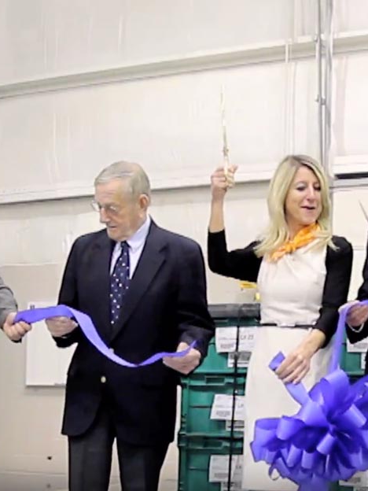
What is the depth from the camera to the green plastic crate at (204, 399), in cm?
420.7
